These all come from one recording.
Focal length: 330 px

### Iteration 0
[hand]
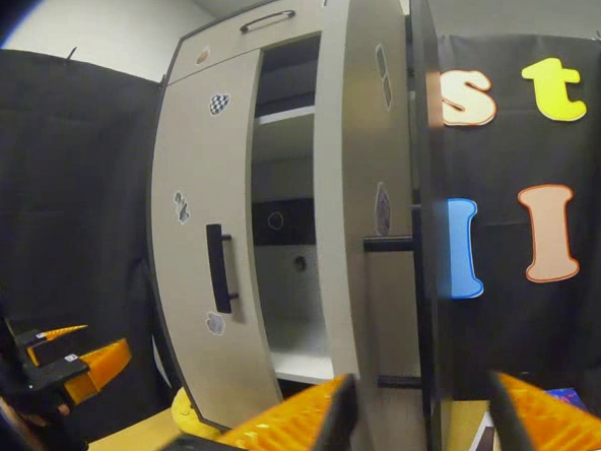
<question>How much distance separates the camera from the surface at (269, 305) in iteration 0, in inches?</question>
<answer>31.4</answer>

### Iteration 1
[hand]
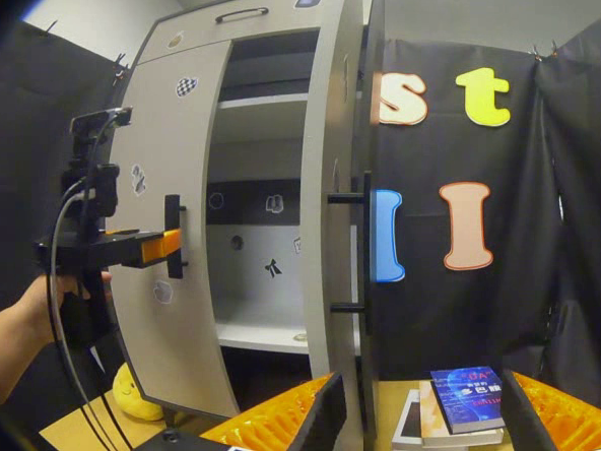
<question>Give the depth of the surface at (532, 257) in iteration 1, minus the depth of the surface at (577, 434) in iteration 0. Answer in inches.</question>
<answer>29.3</answer>
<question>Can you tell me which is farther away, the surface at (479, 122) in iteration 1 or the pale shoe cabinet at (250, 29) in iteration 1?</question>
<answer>surface at (479, 122) in iteration 1</answer>

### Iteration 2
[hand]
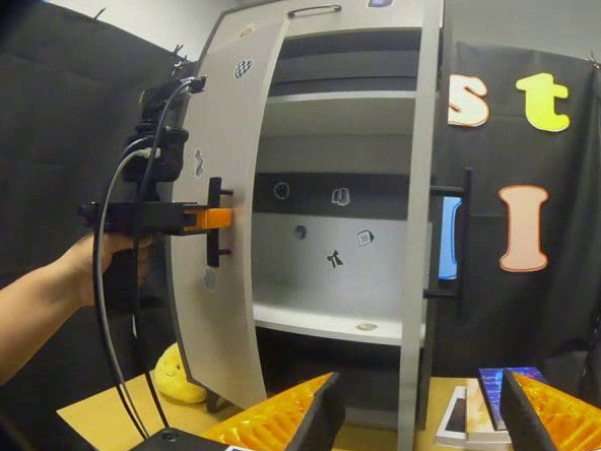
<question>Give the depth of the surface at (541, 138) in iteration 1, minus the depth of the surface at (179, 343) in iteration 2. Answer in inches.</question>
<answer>6.3</answer>

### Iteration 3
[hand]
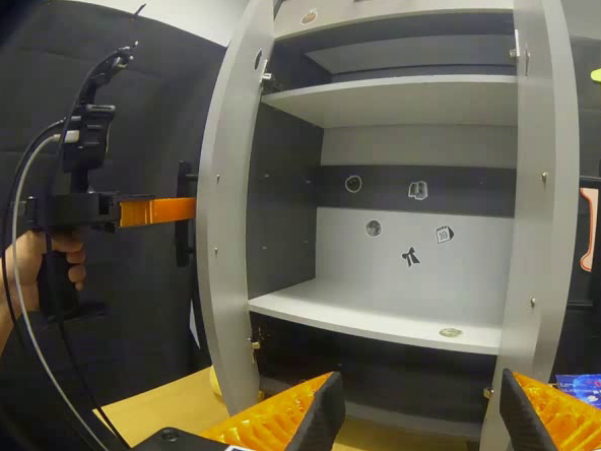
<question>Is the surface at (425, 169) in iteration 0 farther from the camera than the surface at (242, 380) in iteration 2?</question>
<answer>No</answer>
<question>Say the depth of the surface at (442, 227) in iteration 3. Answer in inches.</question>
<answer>25.5</answer>
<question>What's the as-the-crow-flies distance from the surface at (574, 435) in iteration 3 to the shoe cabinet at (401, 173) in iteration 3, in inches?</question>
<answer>27.0</answer>
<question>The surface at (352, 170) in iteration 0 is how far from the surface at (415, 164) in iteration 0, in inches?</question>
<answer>8.3</answer>
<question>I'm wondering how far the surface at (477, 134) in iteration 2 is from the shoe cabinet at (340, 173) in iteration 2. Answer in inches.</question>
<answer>19.0</answer>
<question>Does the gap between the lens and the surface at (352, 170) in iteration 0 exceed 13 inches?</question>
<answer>No</answer>
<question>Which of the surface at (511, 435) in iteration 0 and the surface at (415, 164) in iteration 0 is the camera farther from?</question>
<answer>surface at (415, 164) in iteration 0</answer>
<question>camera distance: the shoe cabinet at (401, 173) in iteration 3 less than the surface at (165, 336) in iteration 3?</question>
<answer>Yes</answer>
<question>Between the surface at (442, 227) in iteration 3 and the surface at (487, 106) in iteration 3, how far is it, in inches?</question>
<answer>12.4</answer>
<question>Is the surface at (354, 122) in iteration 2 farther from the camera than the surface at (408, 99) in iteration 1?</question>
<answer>No</answer>
